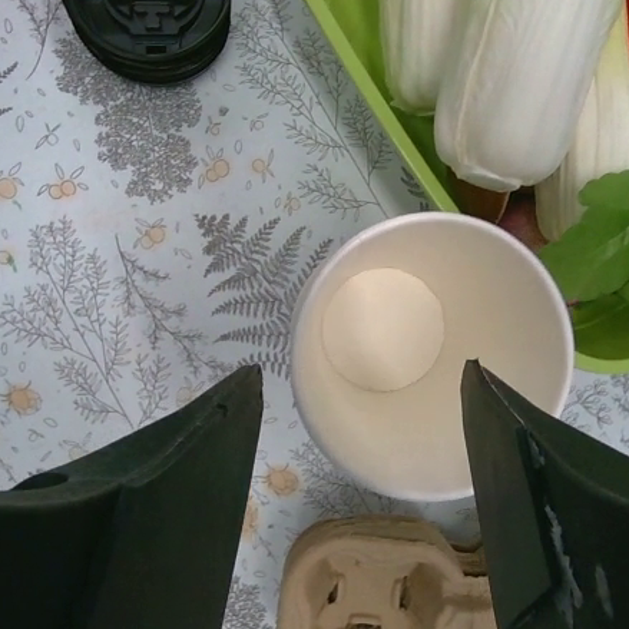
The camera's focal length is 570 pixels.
Which side, right or left, should the arm veer to deliberately nudge the black lid seen at (148, 13)? -> Left.
Is the green tray seen at (619, 338)'s pixel x-coordinate greater than half the image width? -> Yes.
Taking x to grow rightward, would the offset dx = x_centre - x_object for the black lid seen at (148, 13) be positive or negative? -> Positive.
If the camera swivels sideways, in which direction, right or left, does the green tray seen at (619, 338) get centred before it is lost? -> Right.
